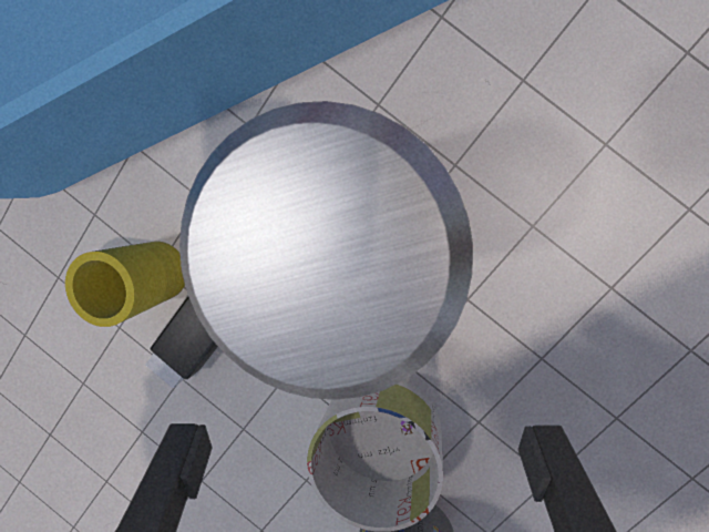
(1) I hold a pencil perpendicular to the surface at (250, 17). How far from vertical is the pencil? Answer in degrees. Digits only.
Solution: 90
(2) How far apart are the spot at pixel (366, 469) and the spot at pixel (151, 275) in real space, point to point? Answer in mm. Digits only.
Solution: 141
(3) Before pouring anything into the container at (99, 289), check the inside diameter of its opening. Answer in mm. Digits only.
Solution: 25
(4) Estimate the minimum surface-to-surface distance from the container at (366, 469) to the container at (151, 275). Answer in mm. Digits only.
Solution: 93
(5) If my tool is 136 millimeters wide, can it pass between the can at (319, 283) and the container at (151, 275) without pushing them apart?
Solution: No.
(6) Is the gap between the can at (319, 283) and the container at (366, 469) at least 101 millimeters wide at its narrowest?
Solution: No.
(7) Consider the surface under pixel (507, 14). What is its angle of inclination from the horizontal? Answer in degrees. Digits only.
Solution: 0
